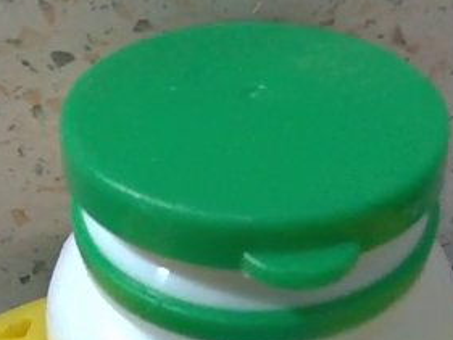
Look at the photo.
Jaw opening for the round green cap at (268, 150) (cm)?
Close to 3.9 cm.
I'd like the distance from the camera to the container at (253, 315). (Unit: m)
Estimated at 0.058 m.
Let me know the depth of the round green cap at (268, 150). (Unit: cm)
About 5.9 cm from the camera.
